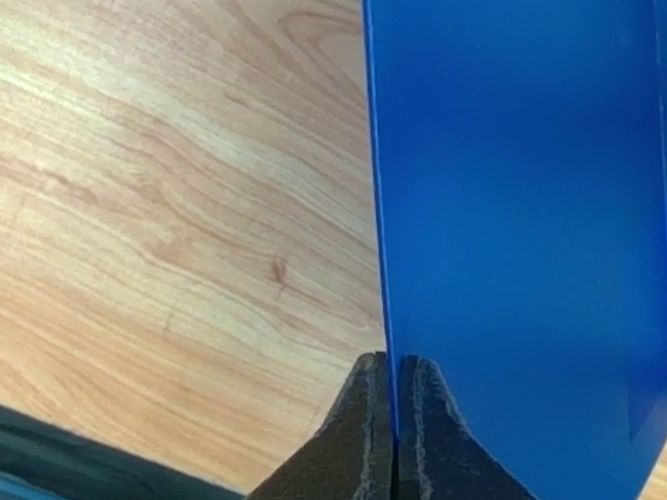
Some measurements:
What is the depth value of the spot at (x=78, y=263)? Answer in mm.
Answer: 314
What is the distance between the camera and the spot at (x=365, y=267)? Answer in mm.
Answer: 325
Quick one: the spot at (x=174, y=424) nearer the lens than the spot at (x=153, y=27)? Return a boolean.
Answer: False
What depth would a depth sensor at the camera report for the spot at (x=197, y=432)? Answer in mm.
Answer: 342
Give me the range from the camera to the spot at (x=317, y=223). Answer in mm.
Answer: 317
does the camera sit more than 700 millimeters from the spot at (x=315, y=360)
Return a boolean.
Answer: False
